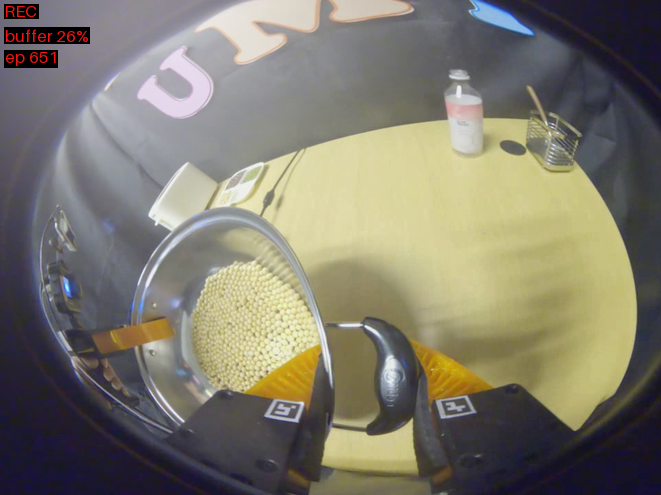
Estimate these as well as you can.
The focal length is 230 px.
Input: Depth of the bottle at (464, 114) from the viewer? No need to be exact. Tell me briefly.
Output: About 233 millimetres.
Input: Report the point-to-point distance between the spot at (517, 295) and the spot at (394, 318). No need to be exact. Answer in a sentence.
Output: I get 158 millimetres.
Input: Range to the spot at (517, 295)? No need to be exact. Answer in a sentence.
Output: It's about 187 millimetres away.
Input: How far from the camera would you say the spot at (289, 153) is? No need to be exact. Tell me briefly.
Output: Approximately 563 millimetres.
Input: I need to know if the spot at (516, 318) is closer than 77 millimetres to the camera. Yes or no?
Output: no
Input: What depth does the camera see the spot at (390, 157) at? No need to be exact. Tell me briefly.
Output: Somewhere near 393 millimetres.
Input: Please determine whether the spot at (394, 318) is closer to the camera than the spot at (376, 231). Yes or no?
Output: yes
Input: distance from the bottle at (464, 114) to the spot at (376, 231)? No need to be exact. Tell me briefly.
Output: Roughly 260 millimetres in a straight line.
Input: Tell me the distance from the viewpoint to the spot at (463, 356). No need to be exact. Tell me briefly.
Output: Roughly 188 millimetres.
